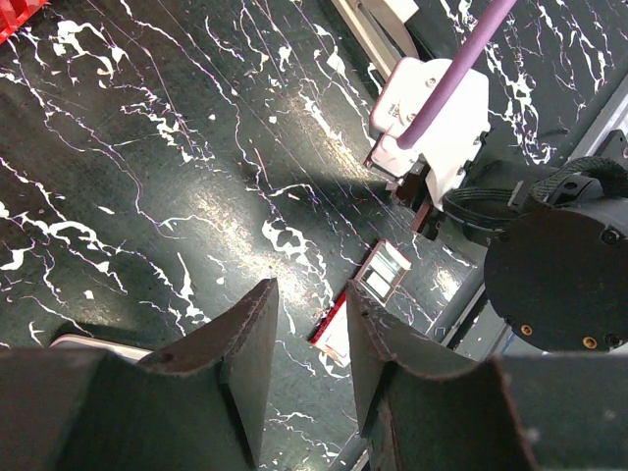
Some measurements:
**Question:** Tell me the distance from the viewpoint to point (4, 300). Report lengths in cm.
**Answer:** 24.2

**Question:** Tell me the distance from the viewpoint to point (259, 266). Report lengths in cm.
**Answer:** 31.3

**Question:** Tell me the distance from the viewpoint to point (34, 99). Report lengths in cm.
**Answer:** 24.4

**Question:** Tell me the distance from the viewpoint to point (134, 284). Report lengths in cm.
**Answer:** 27.4

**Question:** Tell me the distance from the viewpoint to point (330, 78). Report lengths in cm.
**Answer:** 33.2

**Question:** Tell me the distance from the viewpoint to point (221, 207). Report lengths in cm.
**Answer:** 29.8

